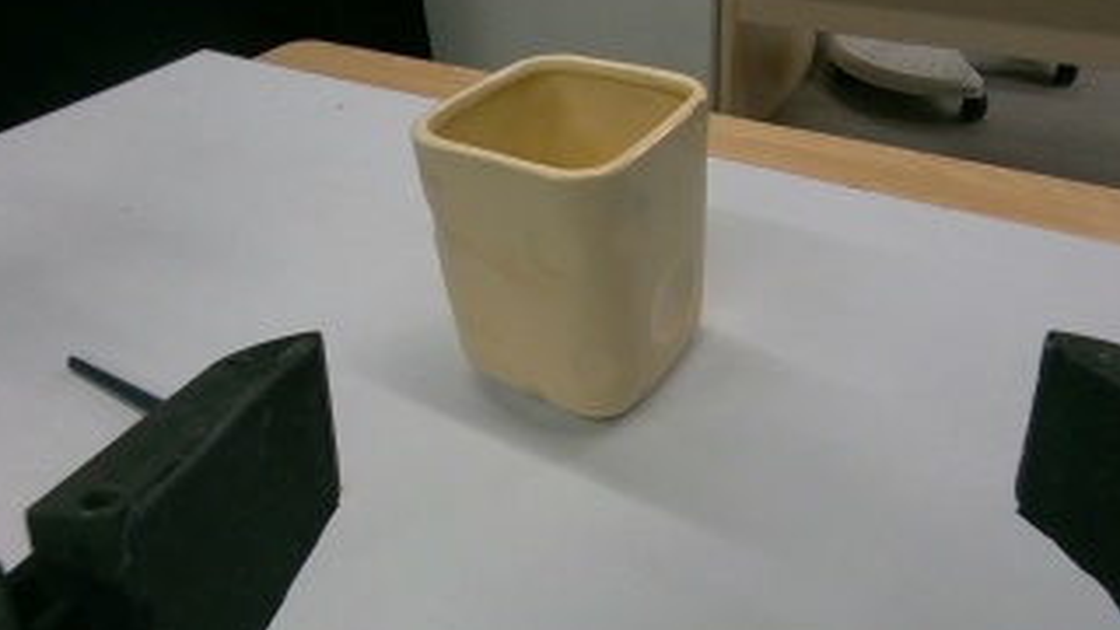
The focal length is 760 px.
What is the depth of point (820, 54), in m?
2.04
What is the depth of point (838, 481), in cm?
26.2
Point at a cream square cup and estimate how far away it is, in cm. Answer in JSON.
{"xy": [610, 169], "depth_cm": 22.1}
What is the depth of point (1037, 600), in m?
0.22
